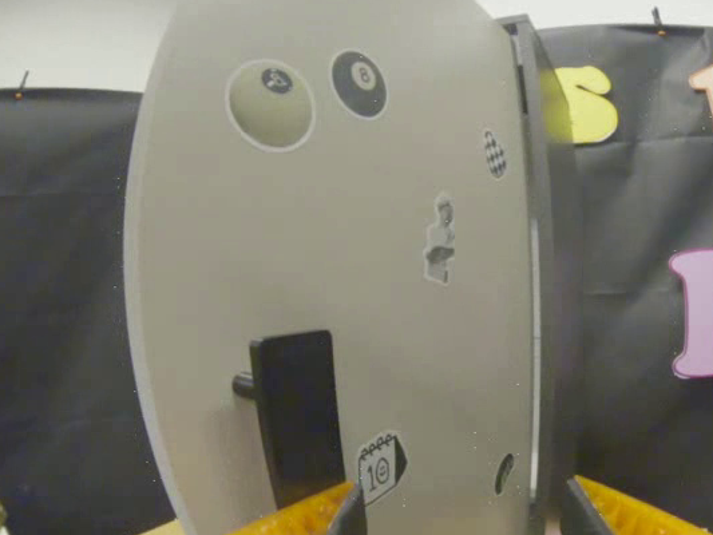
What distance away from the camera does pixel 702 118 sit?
71.0 centimetres

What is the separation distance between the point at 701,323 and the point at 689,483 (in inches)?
17.33

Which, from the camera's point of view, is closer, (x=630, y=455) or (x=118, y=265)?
(x=630, y=455)

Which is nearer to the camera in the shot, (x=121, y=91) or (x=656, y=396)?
(x=656, y=396)

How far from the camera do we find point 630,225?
0.81m

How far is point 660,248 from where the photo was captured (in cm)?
76.3

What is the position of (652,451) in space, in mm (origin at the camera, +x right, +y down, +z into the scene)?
(642, 454, 722)

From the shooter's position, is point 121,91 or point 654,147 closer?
point 654,147

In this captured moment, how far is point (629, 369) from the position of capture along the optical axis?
2.543ft

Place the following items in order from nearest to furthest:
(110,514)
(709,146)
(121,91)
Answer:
(709,146) < (110,514) < (121,91)

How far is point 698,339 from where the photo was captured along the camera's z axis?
2.264 ft

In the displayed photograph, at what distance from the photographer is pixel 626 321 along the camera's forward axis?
0.79 meters

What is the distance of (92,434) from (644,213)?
62.31 inches

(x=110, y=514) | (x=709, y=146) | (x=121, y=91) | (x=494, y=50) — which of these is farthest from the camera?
(x=121, y=91)

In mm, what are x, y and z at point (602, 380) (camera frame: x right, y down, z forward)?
(526, 270, 806)

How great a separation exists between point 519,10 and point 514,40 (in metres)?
0.82

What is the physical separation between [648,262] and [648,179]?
21.5cm

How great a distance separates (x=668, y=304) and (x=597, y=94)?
1.921ft

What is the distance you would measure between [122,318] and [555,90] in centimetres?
123.5

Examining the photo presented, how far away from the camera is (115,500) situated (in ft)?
3.31

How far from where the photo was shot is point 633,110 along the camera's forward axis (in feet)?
2.67

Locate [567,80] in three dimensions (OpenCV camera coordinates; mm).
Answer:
(470, -543, 886)

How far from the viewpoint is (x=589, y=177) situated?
0.87 m
